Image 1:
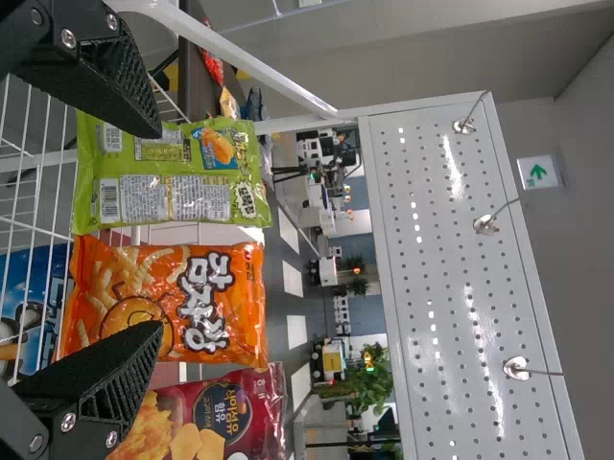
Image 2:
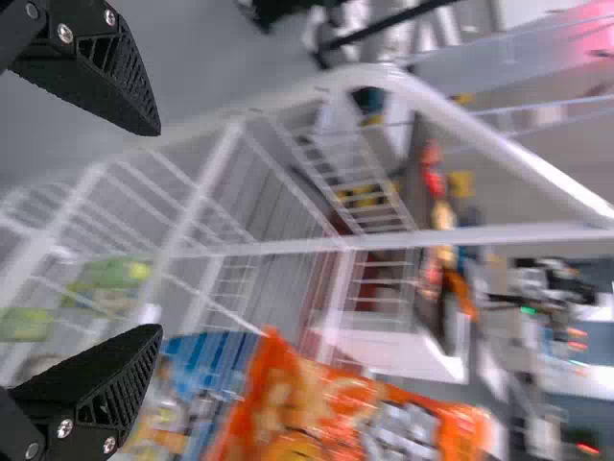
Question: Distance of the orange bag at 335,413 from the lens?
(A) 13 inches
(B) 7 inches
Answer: (A) 13 inches

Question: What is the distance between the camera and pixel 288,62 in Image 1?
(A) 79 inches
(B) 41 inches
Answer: (A) 79 inches

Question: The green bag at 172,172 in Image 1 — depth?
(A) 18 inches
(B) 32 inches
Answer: (A) 18 inches

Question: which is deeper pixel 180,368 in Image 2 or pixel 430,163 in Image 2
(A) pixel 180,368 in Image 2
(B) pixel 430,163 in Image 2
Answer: (B) pixel 430,163 in Image 2

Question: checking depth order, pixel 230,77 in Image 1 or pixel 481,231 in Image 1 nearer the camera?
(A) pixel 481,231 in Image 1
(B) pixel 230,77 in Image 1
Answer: (A) pixel 481,231 in Image 1

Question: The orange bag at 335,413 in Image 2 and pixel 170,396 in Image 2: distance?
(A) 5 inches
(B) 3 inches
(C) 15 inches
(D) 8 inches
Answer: (D) 8 inches

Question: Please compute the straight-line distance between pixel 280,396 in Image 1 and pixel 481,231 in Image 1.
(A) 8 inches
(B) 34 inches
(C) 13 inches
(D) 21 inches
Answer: (C) 13 inches

